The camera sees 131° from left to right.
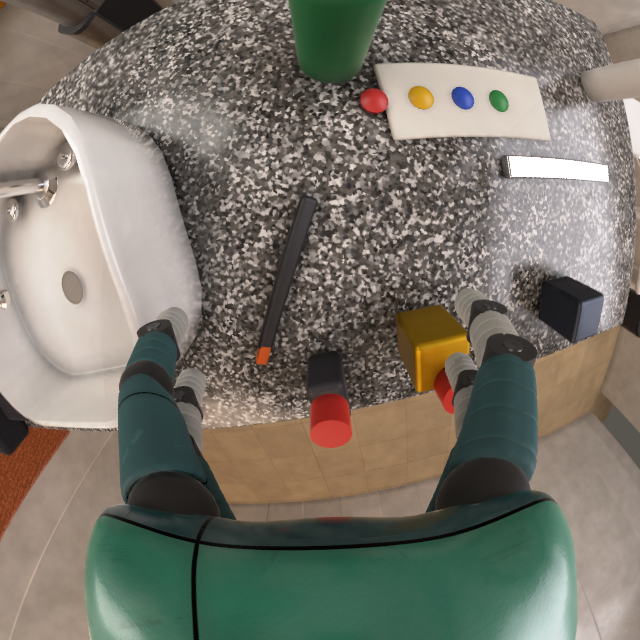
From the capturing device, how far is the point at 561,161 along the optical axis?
213mm

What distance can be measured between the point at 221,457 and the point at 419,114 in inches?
80.00

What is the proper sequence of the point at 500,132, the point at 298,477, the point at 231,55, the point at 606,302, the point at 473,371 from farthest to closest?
the point at 298,477, the point at 606,302, the point at 500,132, the point at 231,55, the point at 473,371

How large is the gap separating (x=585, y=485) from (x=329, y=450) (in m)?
2.09

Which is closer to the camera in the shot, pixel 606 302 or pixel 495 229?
pixel 495 229

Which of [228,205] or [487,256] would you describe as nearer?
[228,205]

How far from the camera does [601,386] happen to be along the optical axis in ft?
5.09

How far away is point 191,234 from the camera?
0.27 m

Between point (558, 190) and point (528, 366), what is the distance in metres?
0.36

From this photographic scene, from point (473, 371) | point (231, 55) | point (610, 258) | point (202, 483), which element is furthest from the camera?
point (610, 258)

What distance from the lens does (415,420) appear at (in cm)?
154.5

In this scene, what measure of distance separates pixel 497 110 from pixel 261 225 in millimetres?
297

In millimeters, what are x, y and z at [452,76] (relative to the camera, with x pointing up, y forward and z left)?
(257, 191, -140)

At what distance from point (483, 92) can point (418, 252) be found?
0.685 feet

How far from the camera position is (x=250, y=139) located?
0.23m

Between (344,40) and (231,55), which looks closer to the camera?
(344,40)

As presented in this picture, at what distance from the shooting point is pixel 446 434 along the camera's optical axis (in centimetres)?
161.8

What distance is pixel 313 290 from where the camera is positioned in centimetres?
30.1

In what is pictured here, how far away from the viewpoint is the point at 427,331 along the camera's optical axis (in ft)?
0.85

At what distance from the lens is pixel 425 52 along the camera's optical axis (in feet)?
0.61

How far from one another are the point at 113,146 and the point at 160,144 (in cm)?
9.3

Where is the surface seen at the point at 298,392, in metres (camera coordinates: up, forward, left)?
(-0.096, 0.360, 0.028)

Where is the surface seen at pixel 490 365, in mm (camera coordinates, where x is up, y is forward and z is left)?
(-13, 67, -47)
